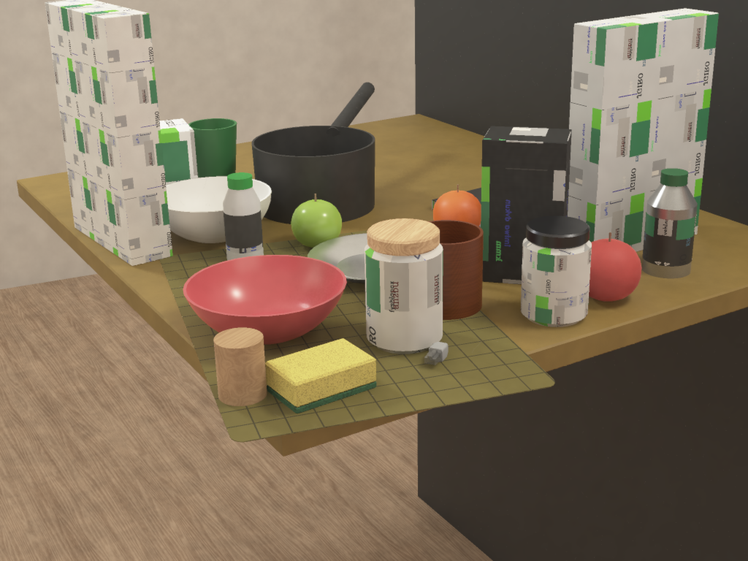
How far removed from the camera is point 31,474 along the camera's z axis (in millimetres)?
2460

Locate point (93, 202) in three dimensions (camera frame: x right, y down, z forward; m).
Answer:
(-0.355, -0.099, 1.357)

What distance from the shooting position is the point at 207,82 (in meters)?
3.551

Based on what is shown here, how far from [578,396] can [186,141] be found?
30.80 inches

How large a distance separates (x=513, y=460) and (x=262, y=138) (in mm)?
830

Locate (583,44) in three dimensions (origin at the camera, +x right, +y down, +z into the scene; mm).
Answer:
(236, -266, 1207)

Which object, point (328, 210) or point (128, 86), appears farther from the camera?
point (328, 210)

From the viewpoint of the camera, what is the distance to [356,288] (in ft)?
4.004

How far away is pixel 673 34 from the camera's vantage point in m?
1.231

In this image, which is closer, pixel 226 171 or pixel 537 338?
pixel 537 338

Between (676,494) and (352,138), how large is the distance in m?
0.725

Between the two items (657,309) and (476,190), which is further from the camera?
(476,190)

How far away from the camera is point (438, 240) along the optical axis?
104.0 centimetres

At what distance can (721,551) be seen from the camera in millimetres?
1565

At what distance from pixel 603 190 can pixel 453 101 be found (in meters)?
0.708

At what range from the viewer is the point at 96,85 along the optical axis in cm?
125.6

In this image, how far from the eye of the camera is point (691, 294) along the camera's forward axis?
1.188 metres
